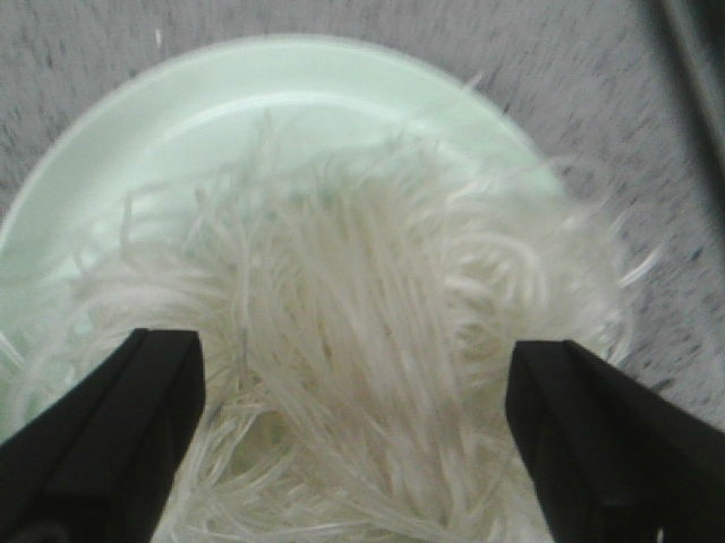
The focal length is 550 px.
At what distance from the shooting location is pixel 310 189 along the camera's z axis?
0.19 metres

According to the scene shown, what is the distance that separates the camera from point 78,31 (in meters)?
0.19

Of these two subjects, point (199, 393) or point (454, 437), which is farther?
point (454, 437)

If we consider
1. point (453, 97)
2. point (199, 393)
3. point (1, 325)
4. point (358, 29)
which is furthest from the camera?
point (358, 29)

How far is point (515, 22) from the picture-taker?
0.707ft

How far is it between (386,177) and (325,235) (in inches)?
1.32

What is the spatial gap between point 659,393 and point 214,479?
0.15m

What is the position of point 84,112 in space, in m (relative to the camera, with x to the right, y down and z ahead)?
(-0.092, -0.044, 0.185)

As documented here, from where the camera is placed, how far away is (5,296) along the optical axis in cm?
15.3

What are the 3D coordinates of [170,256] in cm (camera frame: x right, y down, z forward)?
(-6.0, 0.3, 17.4)

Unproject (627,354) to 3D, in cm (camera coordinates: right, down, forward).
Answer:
(9.3, 3.8, 19.7)

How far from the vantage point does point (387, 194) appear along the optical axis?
0.18m

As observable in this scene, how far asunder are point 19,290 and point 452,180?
0.446 ft

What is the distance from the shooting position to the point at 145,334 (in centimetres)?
10.6

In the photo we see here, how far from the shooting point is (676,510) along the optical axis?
6.9 centimetres

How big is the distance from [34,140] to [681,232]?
0.749 feet

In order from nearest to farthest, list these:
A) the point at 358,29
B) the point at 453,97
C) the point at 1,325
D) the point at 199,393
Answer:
the point at 199,393, the point at 1,325, the point at 453,97, the point at 358,29

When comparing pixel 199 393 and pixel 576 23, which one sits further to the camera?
pixel 576 23

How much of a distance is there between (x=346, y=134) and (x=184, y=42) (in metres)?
0.07

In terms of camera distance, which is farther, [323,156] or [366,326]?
[323,156]

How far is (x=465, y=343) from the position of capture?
0.17m

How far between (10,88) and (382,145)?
123 mm

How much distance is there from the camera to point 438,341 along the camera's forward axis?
0.17m
